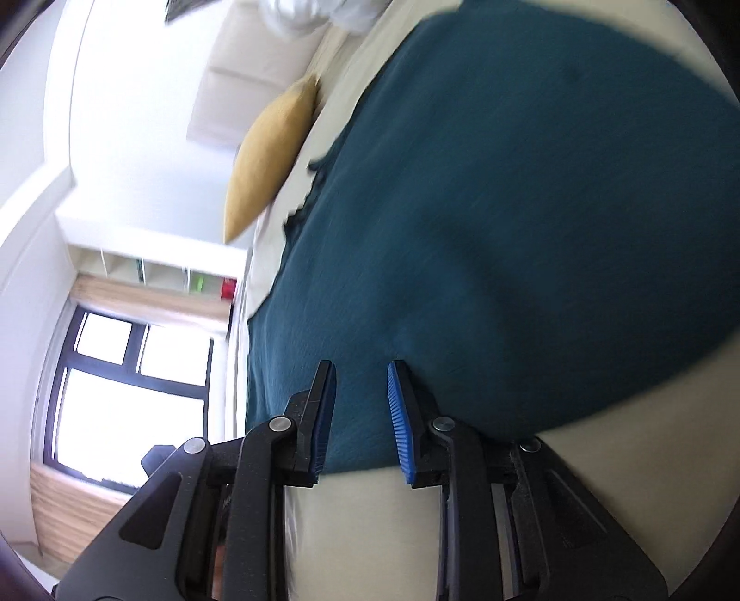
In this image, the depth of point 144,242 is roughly 1.84 m.
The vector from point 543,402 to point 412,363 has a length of 0.05 m.
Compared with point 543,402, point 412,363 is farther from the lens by 0.05 m.
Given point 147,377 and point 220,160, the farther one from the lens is point 147,377.
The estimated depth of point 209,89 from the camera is 1.18 m.
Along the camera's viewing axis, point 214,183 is 1.85 m out.
